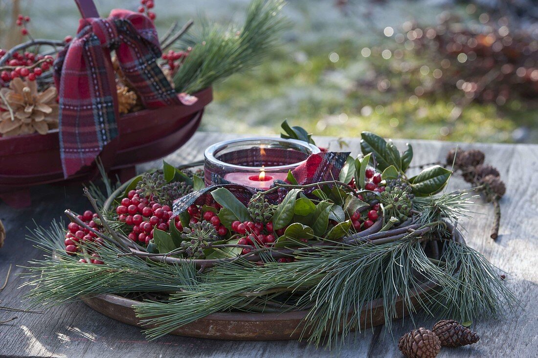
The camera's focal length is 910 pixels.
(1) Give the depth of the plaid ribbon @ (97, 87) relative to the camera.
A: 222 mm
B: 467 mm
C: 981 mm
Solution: C
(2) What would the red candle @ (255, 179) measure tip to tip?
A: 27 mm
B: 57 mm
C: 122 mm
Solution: B
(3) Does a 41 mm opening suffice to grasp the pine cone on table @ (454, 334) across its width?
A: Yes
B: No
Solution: A
